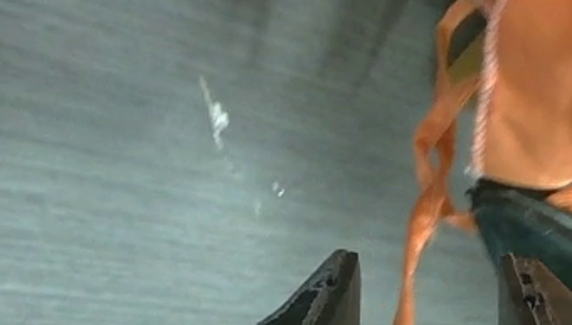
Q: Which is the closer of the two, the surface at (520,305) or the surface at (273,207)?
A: The surface at (520,305)
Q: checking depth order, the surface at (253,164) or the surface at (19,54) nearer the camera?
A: The surface at (19,54)
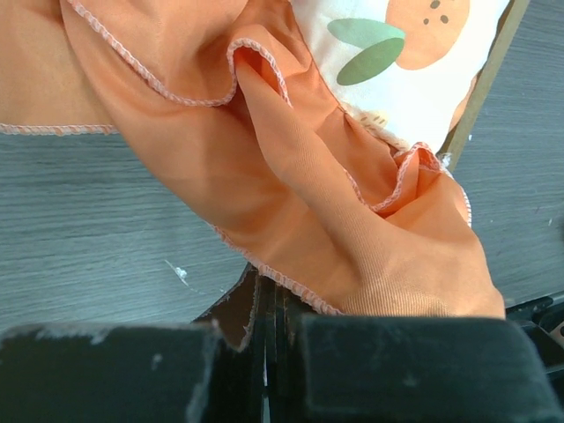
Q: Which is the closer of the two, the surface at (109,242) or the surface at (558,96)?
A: The surface at (109,242)
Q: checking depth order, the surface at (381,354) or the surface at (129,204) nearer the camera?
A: The surface at (381,354)
